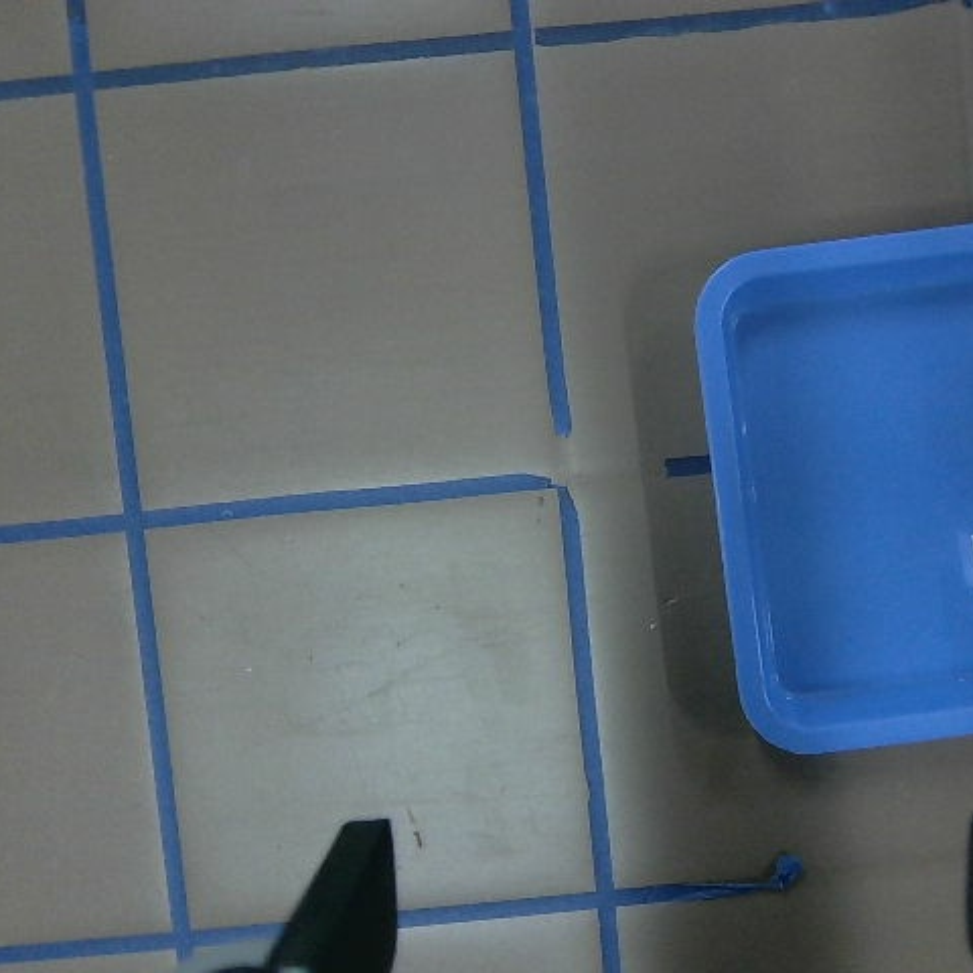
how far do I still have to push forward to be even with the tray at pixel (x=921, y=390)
37.3 centimeters.
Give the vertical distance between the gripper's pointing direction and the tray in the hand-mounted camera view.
7.2 centimeters up.
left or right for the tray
Right.
